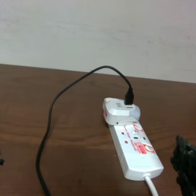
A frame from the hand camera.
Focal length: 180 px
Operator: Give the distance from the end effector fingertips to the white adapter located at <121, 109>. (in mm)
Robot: 265 mm in a straight line.
